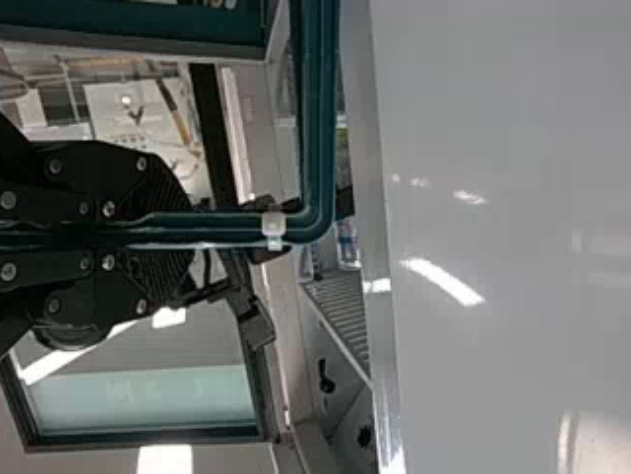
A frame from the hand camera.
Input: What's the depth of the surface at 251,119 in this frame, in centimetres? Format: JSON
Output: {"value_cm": 78.2}
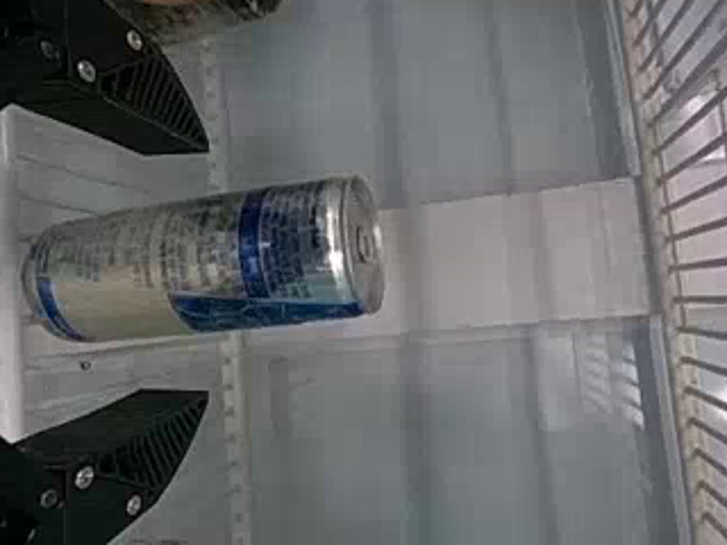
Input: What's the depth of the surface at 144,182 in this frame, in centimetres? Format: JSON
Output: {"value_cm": 28.9}
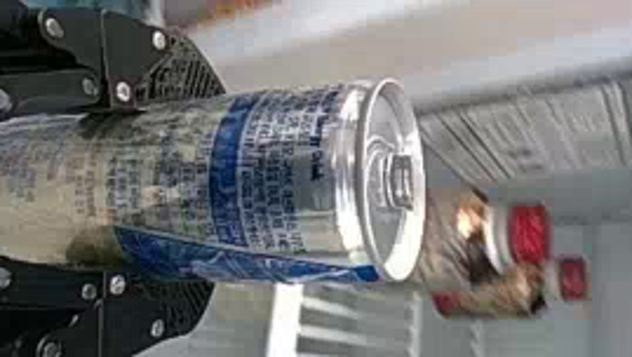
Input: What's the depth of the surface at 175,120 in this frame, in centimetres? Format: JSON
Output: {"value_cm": 14.1}
